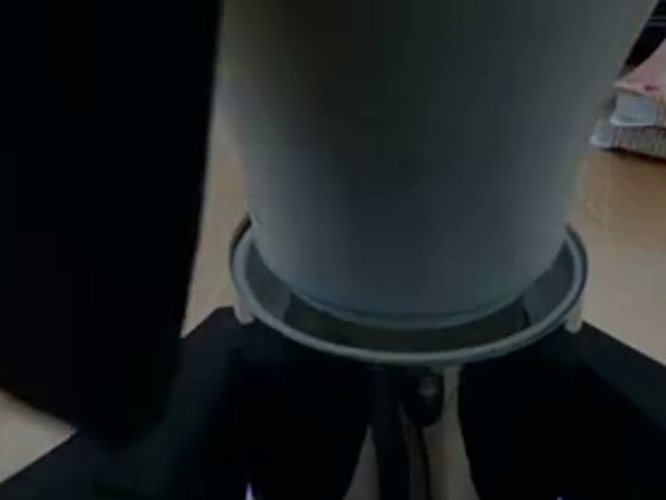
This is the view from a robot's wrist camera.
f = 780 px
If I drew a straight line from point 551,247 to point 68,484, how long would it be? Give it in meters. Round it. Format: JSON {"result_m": 0.05}
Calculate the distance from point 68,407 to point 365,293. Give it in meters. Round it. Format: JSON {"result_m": 0.03}
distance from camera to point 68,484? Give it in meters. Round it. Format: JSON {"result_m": 0.06}
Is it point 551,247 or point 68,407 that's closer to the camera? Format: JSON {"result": "point 68,407"}
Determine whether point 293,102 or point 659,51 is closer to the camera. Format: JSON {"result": "point 293,102"}
